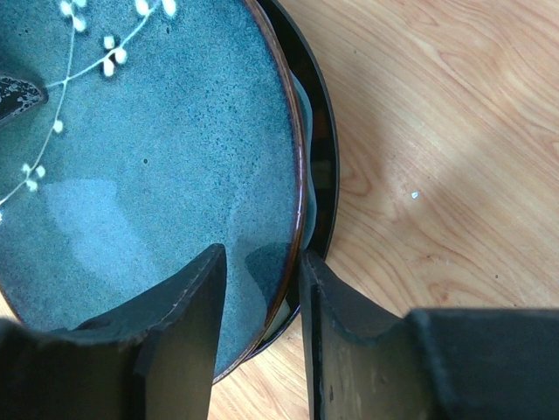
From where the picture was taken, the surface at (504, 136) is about 14.4 centimetres away.
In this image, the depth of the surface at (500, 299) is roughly 15.2 centimetres.
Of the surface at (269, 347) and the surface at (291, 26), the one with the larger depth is the surface at (269, 347).
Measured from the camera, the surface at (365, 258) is 17.6 centimetres away.
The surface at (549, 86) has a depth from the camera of 13.6 centimetres.
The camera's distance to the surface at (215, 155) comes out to 15.7 centimetres.
